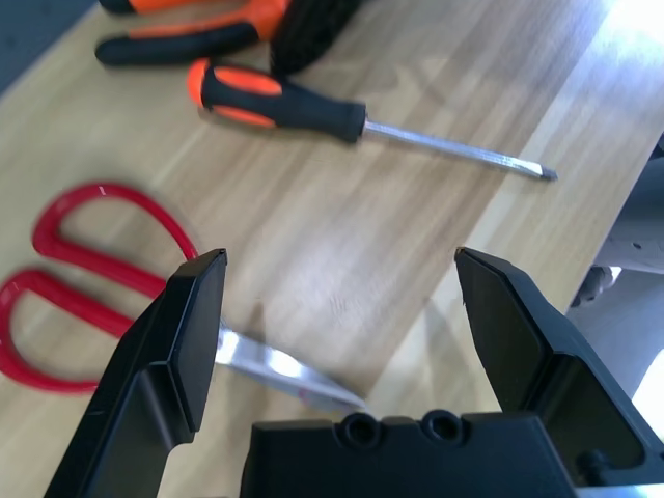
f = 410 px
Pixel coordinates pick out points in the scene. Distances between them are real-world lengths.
Q1. Calculate the distance from the spot at (312, 166) to the spot at (475, 126). A rough figure will do.
A1. 9 cm

Q2. what is distance of the spot at (113, 226) to the camera
A rough figure will do.
A2. 20 cm

Q3. Please tell me the depth of the spot at (475, 126) as seen from the camera. A rough figure will do.
A3. 21 cm

Q4. Depth to the spot at (342, 218), please. A rough figure will do.
A4. 20 cm

Q5. For this image, determine the depth of the spot at (38, 413). A rough figure will do.
A5. 18 cm

Q6. From this vantage point, how far off is the spot at (312, 166)? A rough figure will do.
A6. 21 cm

Q7. Say how far the spot at (469, 158) is from the spot at (38, 413). A rough figure will do.
A7. 23 cm

Q8. please estimate depth for the spot at (536, 272)
A rough figure will do.
A8. 19 cm

